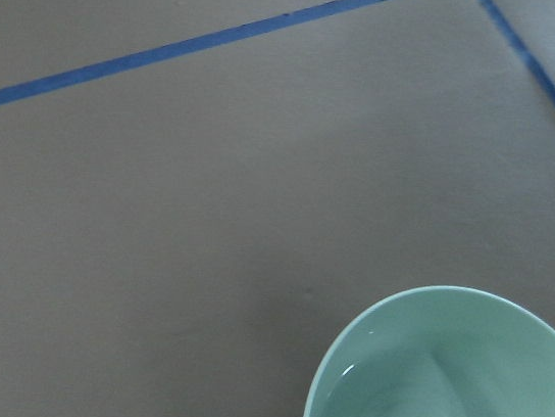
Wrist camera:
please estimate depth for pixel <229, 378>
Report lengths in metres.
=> 0.211
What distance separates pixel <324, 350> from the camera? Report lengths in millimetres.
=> 222
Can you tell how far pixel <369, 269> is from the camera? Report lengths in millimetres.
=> 240
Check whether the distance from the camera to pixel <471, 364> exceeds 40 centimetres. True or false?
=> false
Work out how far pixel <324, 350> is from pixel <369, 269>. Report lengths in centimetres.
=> 4.7
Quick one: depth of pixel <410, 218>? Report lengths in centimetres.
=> 25.4
